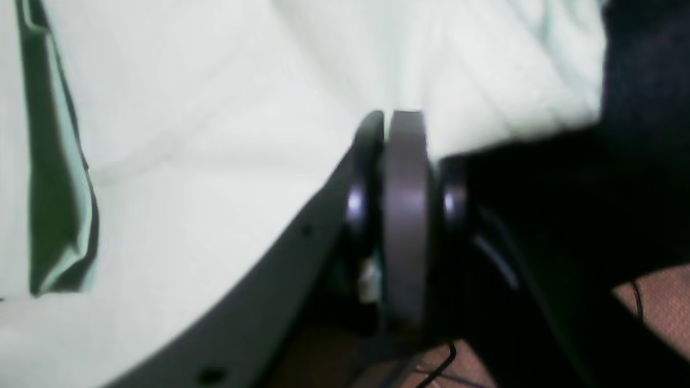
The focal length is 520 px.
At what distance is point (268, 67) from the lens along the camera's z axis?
0.14 meters

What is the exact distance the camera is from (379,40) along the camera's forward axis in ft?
0.40

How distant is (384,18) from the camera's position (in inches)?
4.69

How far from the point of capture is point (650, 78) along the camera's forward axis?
99 mm

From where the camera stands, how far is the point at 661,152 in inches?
4.00

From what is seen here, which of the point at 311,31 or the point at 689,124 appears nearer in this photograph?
the point at 689,124

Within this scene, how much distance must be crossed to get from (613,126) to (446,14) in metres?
0.04

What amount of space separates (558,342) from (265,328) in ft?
0.12

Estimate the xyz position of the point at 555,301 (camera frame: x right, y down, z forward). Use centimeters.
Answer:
(2.7, 1.4, 6.5)

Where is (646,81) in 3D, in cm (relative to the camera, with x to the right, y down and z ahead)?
(6.2, -2.3, 10.0)

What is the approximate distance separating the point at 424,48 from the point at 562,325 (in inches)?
2.84

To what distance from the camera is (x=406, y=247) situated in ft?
0.30

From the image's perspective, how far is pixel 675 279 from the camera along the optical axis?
2.394 ft

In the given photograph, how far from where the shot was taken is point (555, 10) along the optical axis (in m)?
0.10

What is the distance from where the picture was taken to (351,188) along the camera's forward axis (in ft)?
0.30

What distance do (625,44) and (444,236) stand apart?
0.05m

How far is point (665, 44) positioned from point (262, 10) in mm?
97

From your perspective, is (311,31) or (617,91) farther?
(311,31)

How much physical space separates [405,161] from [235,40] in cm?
7.6

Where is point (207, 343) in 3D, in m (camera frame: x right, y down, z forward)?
(-0.016, 0.017, 0.064)
